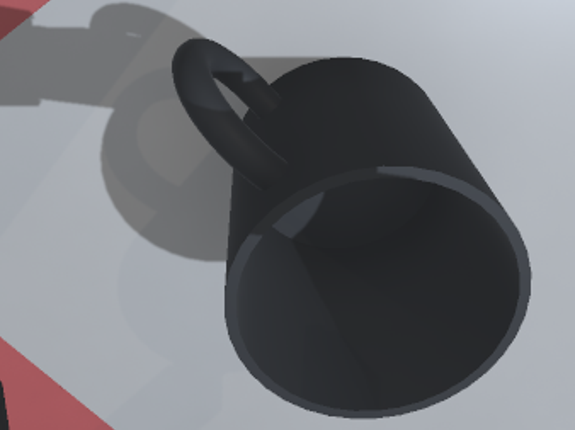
depth of point (249,293) = 202 mm
distance from camera to the mug at (359,254) = 259 mm
point (211,175) camera range = 251 mm
point (82,63) distance from viewpoint = 227 mm
